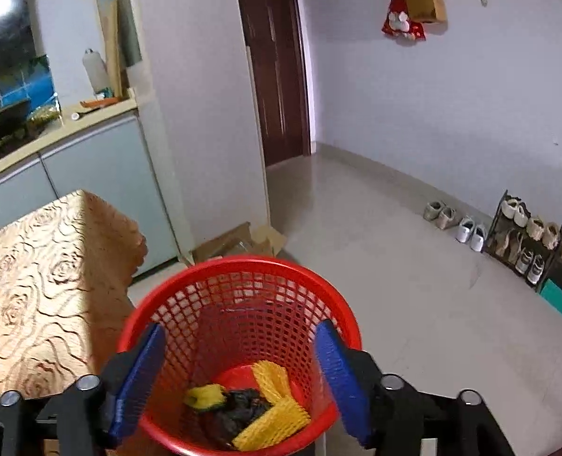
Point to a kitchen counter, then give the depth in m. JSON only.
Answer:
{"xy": [7, 158], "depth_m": 0.616}

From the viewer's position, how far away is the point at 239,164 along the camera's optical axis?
94.1 centimetres

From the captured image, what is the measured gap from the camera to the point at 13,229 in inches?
15.45

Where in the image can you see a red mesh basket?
(243, 270)

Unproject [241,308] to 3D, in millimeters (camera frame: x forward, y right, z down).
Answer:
(322, -45, 92)

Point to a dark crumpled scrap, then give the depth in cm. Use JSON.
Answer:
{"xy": [238, 411], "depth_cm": 27.1}

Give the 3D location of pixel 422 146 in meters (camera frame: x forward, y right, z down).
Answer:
(1.574, 0.873, -0.505)

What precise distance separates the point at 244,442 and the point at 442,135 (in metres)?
1.72

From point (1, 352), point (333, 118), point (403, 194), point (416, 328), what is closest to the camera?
point (1, 352)

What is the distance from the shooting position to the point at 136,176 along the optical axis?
983 millimetres

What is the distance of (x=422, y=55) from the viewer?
126.5 cm

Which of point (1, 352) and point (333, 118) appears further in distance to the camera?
point (333, 118)

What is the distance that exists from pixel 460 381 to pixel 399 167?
54.46 inches

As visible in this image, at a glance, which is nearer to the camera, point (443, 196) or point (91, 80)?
point (91, 80)

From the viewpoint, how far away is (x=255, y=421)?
0.24 metres

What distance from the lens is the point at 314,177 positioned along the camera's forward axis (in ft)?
6.36

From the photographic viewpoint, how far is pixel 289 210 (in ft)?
5.34

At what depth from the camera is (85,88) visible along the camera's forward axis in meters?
1.09

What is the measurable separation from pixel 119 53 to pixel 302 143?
1648 millimetres

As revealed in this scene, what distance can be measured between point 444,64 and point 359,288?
1.27 m
